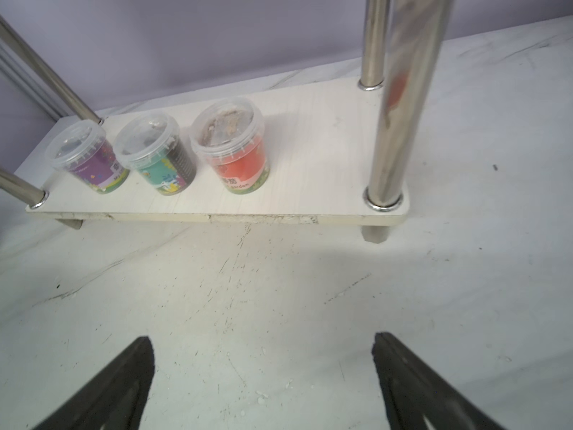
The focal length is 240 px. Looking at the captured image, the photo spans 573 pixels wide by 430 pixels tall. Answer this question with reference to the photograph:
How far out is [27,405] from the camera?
0.780 feet

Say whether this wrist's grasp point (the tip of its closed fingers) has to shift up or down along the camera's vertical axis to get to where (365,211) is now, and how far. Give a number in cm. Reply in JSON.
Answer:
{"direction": "up", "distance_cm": 5.2}

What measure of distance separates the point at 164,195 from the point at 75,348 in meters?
0.20

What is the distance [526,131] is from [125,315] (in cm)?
51.0

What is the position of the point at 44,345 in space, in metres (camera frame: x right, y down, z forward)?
(-0.300, 0.151, 0.270)

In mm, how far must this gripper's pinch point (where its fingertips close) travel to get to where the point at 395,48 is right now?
143

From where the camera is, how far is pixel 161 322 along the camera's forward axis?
0.857 feet

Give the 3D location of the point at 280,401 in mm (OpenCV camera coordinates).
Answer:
(-7, 148, 210)

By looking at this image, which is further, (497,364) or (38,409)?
(38,409)

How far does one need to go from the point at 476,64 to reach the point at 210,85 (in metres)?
0.50

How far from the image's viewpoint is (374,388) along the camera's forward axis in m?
0.21

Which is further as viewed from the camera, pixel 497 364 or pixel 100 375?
pixel 497 364

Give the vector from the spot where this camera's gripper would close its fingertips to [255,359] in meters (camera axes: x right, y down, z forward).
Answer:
(-0.020, 0.078, 0.133)

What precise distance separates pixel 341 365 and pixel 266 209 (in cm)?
14.4

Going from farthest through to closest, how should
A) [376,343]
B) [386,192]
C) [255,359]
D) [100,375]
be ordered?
[255,359], [386,192], [376,343], [100,375]

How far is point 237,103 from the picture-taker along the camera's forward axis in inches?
8.92

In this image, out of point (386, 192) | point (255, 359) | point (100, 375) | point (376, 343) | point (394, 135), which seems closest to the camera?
point (100, 375)

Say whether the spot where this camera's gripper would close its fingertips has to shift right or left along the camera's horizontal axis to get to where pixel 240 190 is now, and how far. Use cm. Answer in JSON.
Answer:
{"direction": "left", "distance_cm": 3.9}

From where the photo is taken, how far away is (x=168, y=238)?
1.057ft

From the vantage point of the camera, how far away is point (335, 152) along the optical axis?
0.26 m

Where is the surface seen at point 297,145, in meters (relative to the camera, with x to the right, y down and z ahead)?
(0.011, -0.074, 0.274)

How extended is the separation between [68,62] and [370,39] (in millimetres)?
690

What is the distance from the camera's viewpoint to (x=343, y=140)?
0.863 feet

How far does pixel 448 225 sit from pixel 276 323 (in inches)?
7.73

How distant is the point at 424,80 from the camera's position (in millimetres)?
126

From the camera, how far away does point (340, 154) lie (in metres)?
0.26

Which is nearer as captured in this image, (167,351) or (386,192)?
(386,192)
